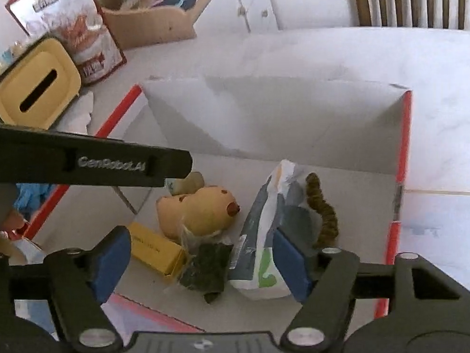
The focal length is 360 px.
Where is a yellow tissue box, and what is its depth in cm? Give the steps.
Location: (159, 252)
Edges: (144, 263), (161, 235)
Span in the image = sqrt((161 - 144)^2 + (263 - 235)^2) = 33 px
Real span: about 3.0 cm
Depth = focal length * real span / span in the image = 360 * 3.0 / 33 = 32.7 cm
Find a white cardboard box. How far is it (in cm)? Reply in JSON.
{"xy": [348, 130], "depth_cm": 30.0}
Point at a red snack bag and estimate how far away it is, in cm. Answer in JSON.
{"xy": [57, 4], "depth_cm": 56.0}
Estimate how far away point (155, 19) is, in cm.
66.2
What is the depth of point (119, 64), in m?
0.674
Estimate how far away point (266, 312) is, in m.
0.270
